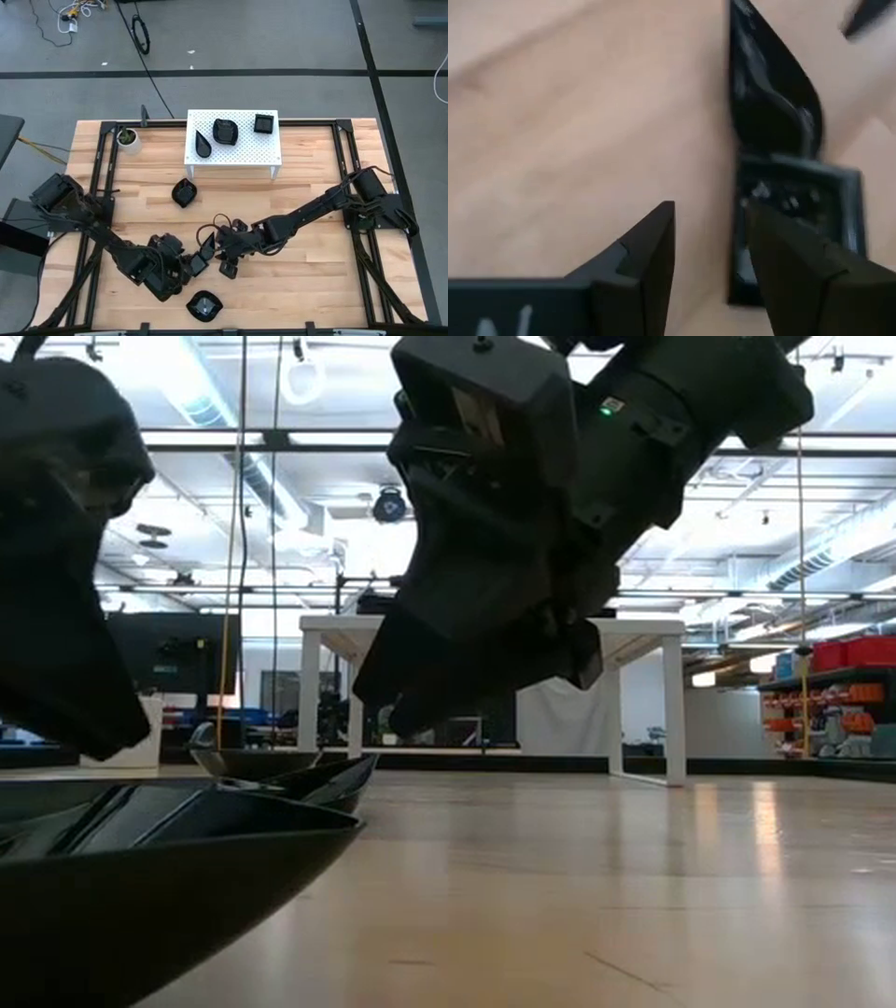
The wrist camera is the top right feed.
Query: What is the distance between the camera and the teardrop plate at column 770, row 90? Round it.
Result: Approximately 6 inches
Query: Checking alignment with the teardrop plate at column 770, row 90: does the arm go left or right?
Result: Right
